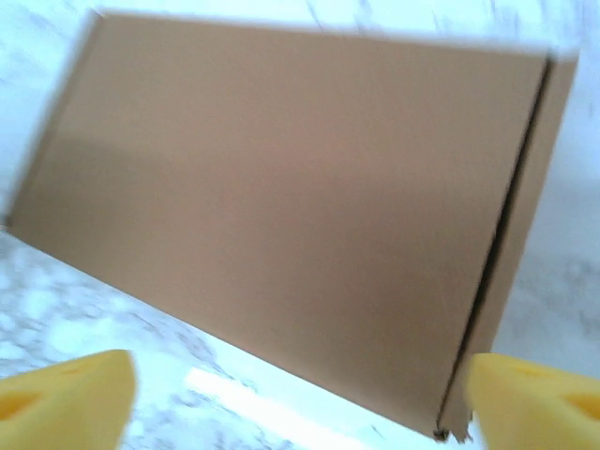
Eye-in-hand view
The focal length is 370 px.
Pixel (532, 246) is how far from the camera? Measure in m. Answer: About 0.183 m
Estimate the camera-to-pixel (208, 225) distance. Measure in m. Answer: About 0.184 m
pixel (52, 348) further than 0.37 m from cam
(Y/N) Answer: N
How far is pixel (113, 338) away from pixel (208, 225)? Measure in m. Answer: About 0.133 m
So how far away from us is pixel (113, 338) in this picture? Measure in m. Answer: About 0.253 m
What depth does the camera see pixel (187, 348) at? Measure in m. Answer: About 0.233 m
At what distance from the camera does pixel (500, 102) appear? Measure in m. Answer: About 0.150 m
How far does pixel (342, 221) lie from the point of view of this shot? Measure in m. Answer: About 0.162 m
